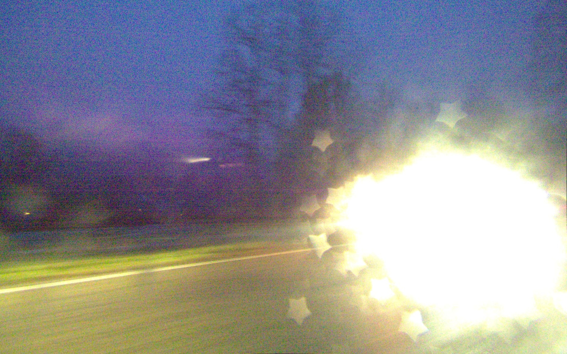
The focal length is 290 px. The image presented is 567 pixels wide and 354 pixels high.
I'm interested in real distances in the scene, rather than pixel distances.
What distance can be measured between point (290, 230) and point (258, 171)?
29.0ft

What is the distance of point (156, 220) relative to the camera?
15096 mm

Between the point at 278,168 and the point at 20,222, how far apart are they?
12712mm

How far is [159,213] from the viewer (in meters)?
15.4

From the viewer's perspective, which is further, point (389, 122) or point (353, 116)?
point (389, 122)

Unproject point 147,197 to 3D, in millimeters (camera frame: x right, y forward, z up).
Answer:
(-7931, 16734, -1002)

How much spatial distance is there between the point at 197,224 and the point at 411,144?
47.7m

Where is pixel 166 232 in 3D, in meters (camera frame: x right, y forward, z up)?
(-4.24, 10.39, -1.84)

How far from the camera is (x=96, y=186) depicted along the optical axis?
48.4 ft

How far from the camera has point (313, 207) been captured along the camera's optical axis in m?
18.9

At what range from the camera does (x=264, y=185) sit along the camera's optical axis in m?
19.3

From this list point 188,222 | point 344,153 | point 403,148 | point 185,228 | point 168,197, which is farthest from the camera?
point 403,148

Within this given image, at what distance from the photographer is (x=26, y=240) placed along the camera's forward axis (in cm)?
879

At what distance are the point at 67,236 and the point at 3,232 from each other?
164 inches

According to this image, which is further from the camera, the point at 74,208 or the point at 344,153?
the point at 344,153

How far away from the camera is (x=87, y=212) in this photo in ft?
47.3

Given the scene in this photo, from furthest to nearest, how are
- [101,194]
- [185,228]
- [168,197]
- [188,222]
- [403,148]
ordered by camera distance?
[403,148] > [168,197] > [101,194] > [188,222] > [185,228]

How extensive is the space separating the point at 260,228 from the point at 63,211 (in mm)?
10771

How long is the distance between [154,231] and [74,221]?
6.66 m

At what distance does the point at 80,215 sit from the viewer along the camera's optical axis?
14.6 meters

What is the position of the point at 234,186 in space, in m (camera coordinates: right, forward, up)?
(-2.91, 16.70, -0.42)

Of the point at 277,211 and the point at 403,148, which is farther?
the point at 403,148

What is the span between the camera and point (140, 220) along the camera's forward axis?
1489 centimetres
